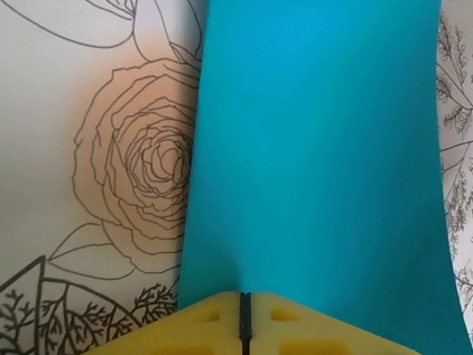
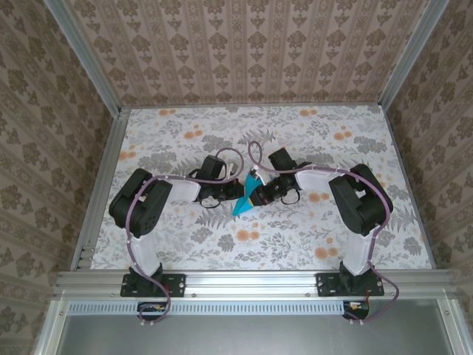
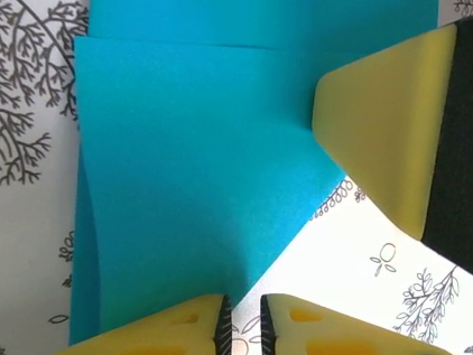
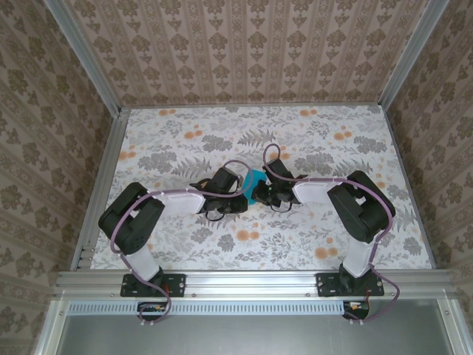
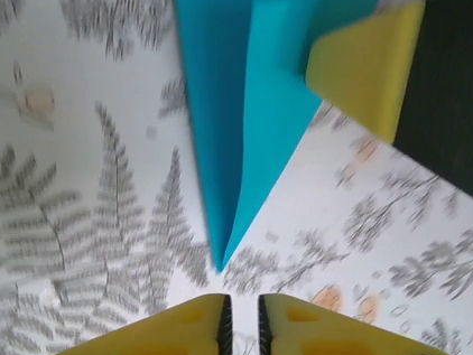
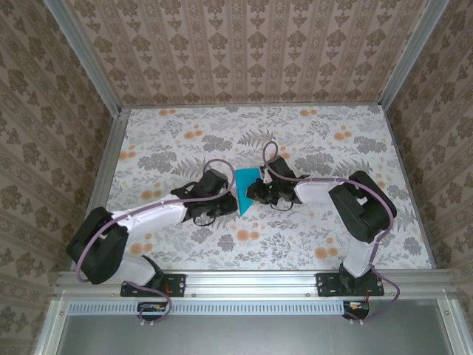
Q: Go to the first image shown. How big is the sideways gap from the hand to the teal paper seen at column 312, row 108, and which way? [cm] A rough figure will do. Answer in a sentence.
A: The left/right gap between the gripper fingers and the teal paper seen at column 312, row 108 measures 2 cm to the right.
